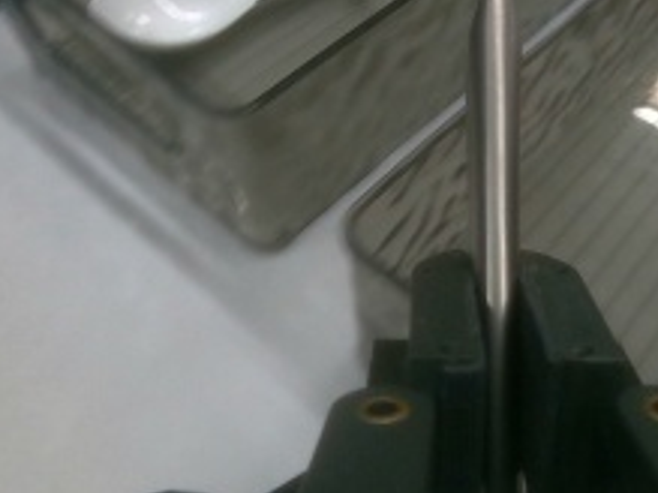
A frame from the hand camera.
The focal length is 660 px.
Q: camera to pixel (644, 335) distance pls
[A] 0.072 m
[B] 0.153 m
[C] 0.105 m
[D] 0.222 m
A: D
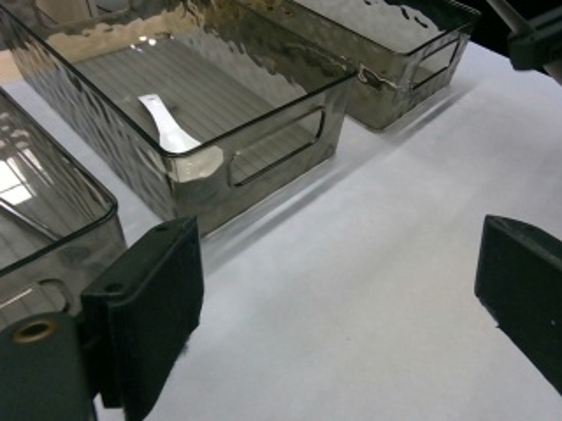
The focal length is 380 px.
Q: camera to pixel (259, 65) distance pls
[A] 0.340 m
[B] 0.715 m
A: A
